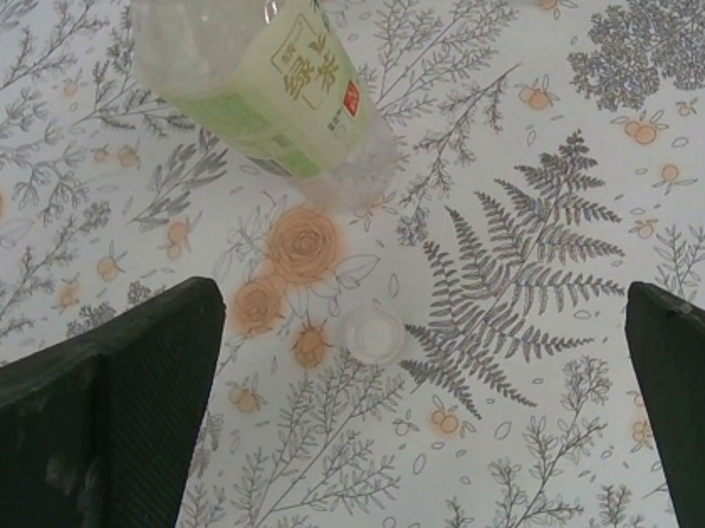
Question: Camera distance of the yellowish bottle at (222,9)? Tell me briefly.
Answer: About 7.7 inches.

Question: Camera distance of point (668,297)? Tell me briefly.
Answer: About 4.8 inches.

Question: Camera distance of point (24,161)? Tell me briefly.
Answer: About 17.1 inches.

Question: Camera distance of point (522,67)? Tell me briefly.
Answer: About 14.1 inches.

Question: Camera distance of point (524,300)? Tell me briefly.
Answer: About 13.2 inches.

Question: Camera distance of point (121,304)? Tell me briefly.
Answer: About 15.6 inches.

